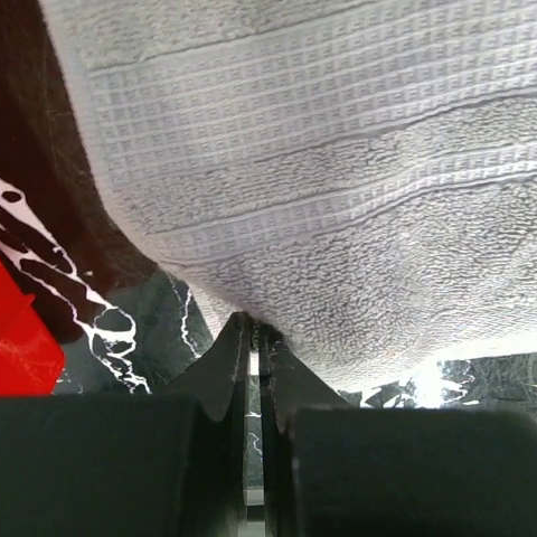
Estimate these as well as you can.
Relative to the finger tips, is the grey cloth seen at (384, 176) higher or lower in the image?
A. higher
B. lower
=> A.
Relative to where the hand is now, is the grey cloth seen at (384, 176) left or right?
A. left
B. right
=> B.
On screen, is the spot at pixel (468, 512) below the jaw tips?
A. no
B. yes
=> B.
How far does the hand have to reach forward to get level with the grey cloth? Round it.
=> 0.02 m
